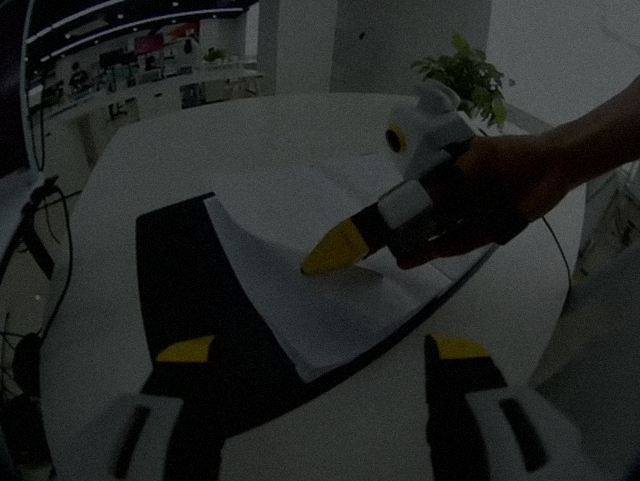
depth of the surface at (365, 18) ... 2.33 m
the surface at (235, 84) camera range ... 4.23 m
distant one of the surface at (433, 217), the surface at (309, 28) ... the surface at (309, 28)
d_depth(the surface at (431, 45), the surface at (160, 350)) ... 1.76 m
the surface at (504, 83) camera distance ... 0.65 m
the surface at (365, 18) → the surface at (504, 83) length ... 2.80 m
